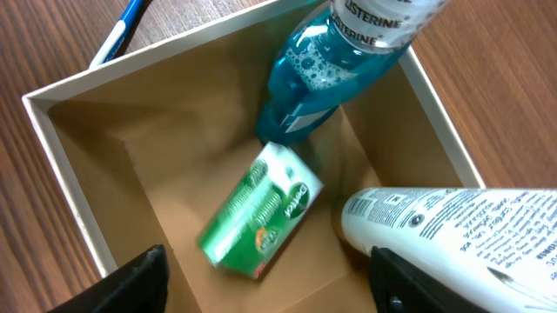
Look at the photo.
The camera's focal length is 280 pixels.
### The gripper should point straight at the box at (144,123). How far must it move in each in-plane direction? (in inches)
left by 4.0 inches, then up by 0.2 inches

### The box at (144,123) — how far ahead of the fingertips along the approach axis? (in inches)
5.3 inches

### Sideways, where's the blue mouthwash bottle at (346,43) compared to the fingertips? (in inches)
right by 1.0 inches

